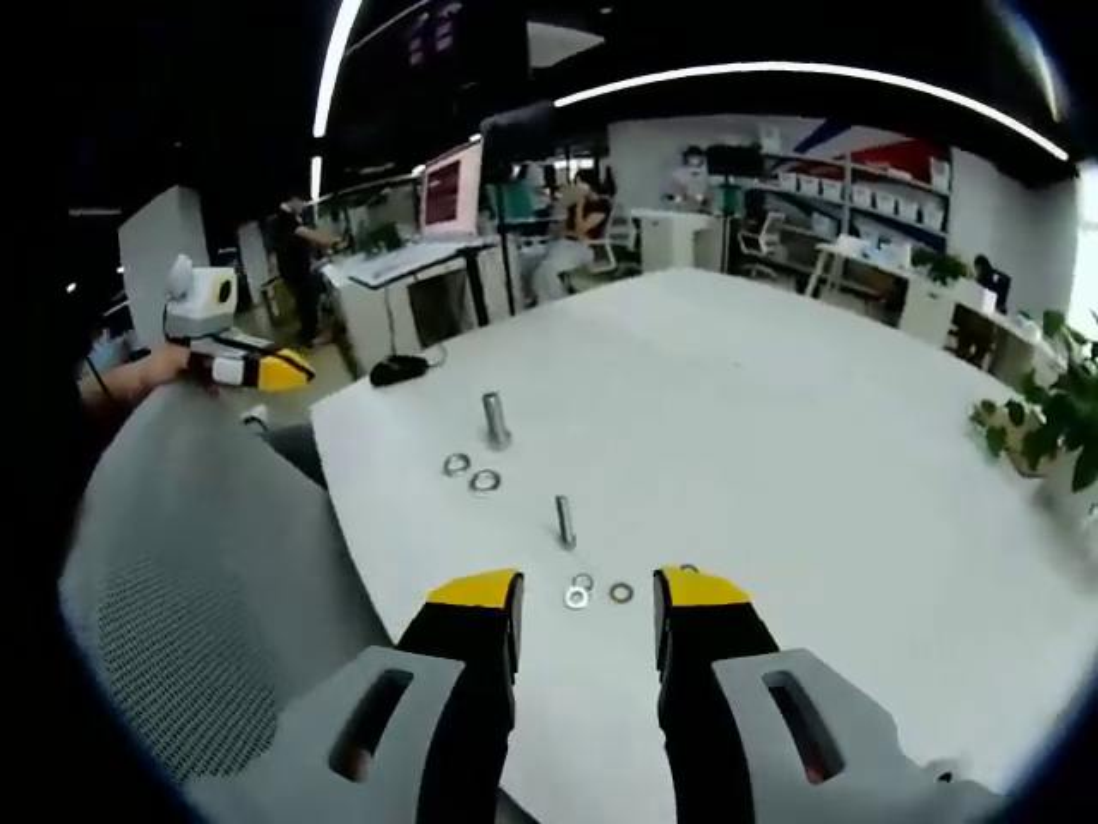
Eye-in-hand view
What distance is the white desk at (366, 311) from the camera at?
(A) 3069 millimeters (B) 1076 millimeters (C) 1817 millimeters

(C) 1817 millimeters

